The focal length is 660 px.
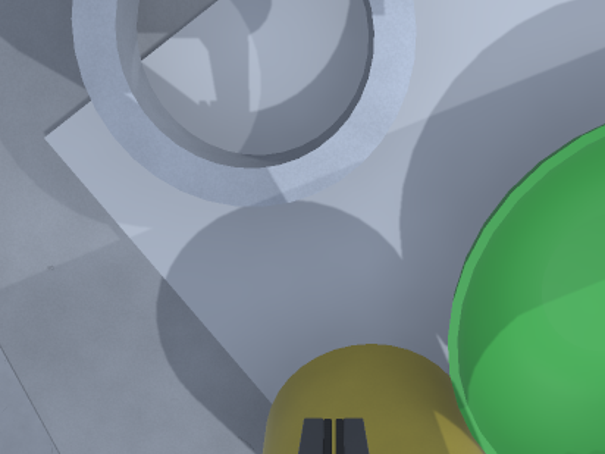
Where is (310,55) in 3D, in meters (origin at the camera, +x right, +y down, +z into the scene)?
(0.003, -0.057, 0.224)

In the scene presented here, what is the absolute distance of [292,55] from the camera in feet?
0.735

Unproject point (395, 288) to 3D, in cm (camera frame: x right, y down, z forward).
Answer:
(3.5, 2.3, 24.6)

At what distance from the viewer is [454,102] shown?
0.744 feet

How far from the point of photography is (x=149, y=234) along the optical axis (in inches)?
9.55

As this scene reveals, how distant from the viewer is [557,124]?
22.8 centimetres

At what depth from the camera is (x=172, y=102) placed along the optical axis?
229 millimetres

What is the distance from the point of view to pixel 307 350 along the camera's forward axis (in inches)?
10.00

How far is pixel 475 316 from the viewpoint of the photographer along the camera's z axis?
225 mm

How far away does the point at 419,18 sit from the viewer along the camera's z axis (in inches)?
8.65

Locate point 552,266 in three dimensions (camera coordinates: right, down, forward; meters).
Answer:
(0.092, 0.014, 0.238)

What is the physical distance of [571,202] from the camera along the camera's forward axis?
230 mm
